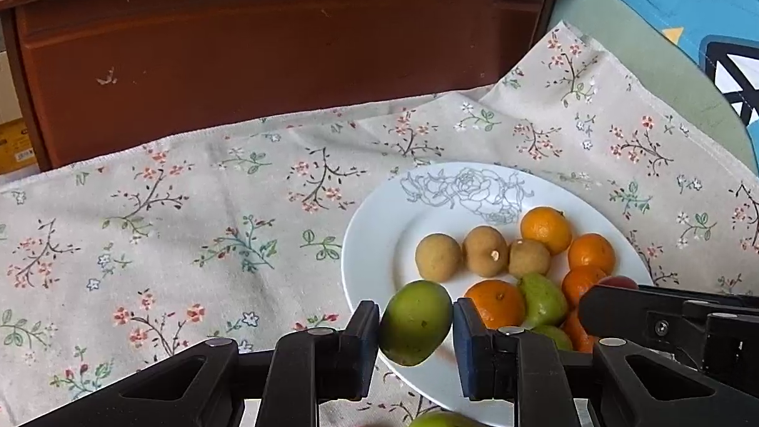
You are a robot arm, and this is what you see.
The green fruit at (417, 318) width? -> 2.8 cm
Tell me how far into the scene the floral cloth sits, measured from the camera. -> 21.3 cm
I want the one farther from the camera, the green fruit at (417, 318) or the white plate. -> the white plate
